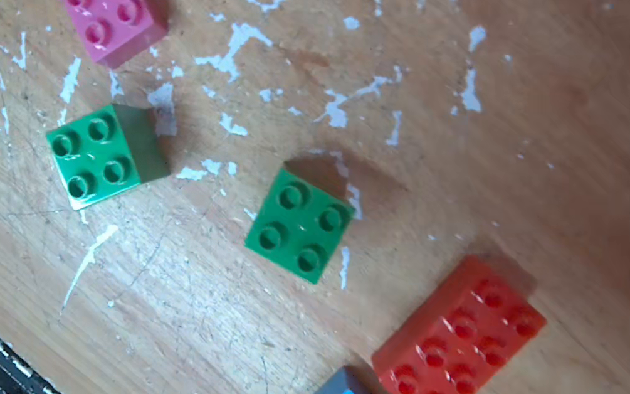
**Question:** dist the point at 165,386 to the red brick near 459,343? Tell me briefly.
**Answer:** The point at 165,386 and the red brick near 459,343 are 13.7 cm apart.

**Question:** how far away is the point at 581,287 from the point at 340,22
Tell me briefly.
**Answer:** As the crow flies, the point at 340,22 to the point at 581,287 is 14.8 cm.

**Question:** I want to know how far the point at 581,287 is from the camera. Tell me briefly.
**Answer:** Measured from the camera, the point at 581,287 is 20.6 cm away.

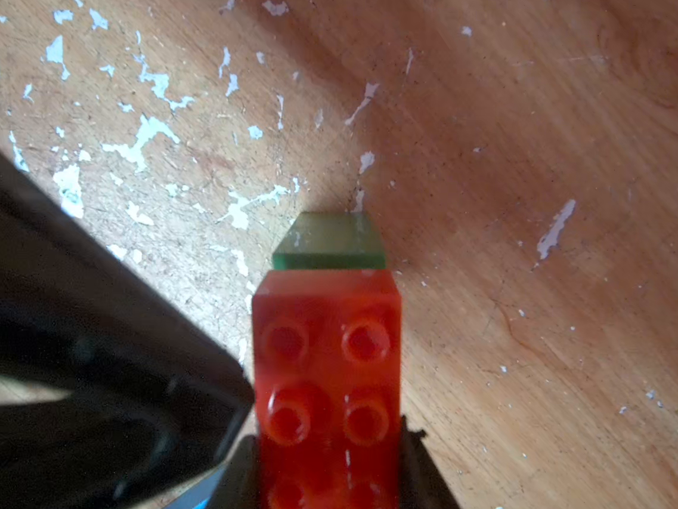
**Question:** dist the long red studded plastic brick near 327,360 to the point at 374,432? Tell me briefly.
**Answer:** The long red studded plastic brick near 327,360 and the point at 374,432 are 1.6 cm apart.

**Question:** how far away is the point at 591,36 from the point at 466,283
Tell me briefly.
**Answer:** As the crow flies, the point at 466,283 to the point at 591,36 is 11.0 cm.

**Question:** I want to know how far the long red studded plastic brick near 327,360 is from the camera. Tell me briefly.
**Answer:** Measured from the camera, the long red studded plastic brick near 327,360 is 8.4 cm away.

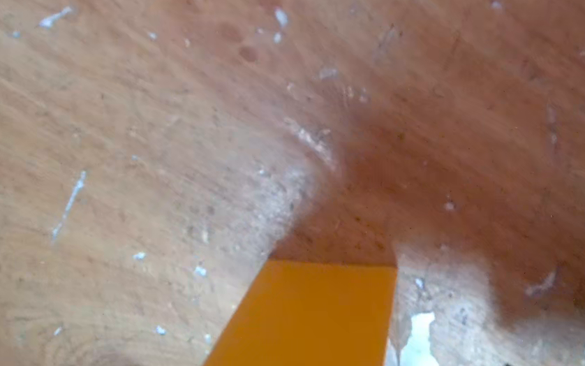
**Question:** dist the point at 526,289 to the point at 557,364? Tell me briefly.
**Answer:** The point at 526,289 and the point at 557,364 are 1.9 cm apart.

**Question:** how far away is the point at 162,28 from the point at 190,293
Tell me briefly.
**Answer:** As the crow flies, the point at 190,293 to the point at 162,28 is 6.0 cm.

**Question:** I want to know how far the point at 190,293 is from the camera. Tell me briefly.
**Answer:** Measured from the camera, the point at 190,293 is 12.5 cm away.

